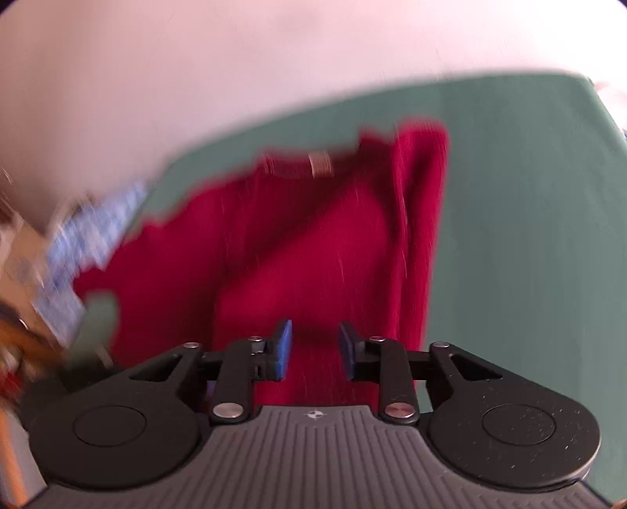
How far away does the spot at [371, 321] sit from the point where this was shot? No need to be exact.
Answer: That's 17 cm.
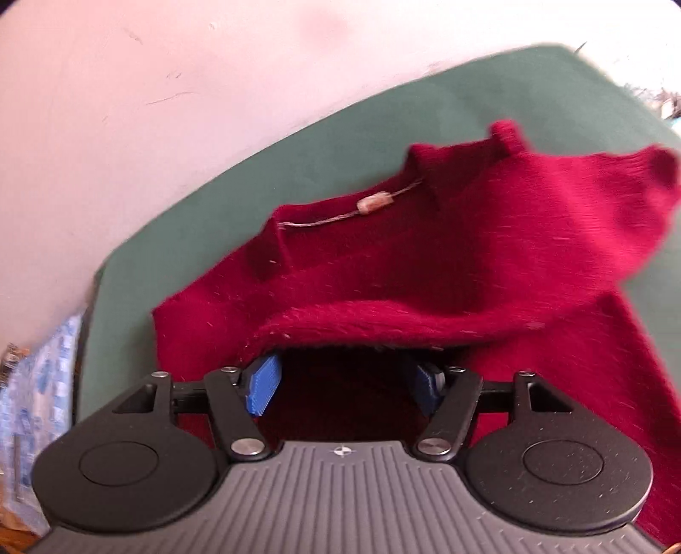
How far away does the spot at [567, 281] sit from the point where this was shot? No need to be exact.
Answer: That's 11 cm.
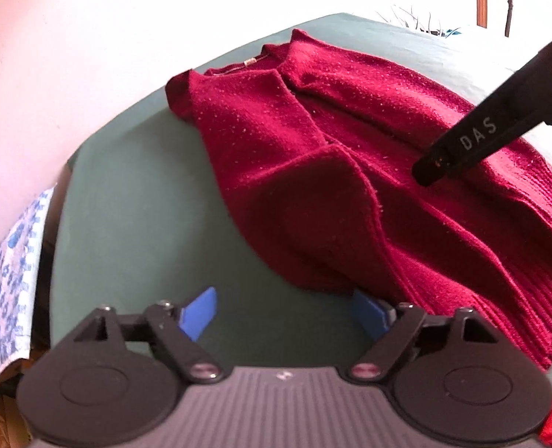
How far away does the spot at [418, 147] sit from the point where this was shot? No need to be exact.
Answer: That's 21 cm.
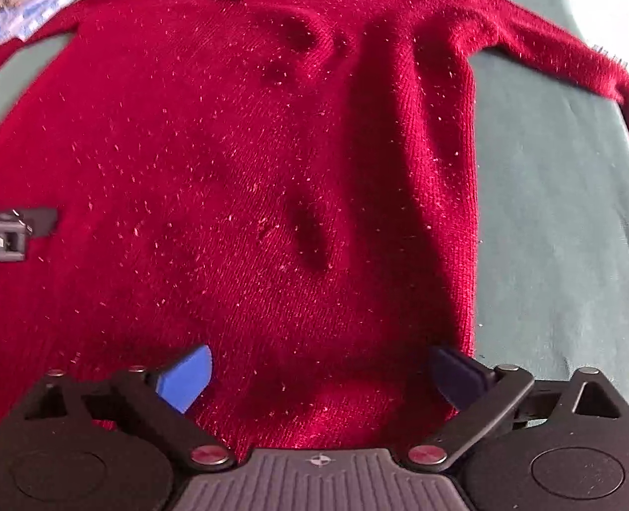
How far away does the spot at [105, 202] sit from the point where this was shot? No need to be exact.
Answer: That's 19 cm.
